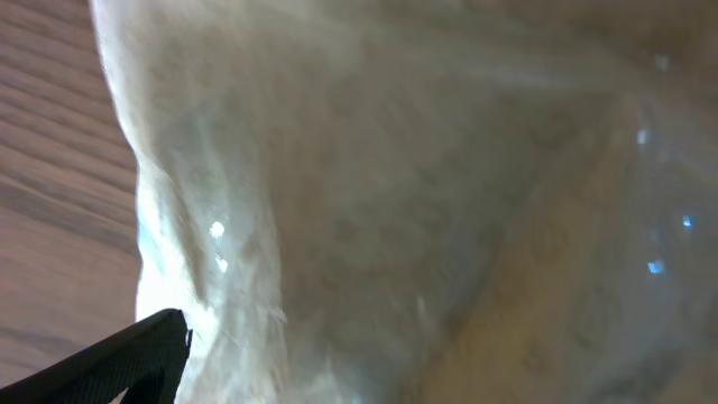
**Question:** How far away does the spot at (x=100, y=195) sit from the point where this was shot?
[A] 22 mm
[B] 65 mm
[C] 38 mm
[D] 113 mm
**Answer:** [D] 113 mm

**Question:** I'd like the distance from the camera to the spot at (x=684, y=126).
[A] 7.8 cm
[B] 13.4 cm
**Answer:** [A] 7.8 cm

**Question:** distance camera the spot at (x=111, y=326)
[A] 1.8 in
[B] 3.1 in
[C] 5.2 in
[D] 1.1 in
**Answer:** [C] 5.2 in

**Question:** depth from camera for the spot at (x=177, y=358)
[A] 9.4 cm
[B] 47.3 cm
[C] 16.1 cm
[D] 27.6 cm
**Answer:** [A] 9.4 cm

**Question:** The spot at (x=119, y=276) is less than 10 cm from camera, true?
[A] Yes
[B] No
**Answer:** [B] No

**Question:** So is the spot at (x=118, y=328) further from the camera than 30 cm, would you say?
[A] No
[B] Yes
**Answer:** [A] No

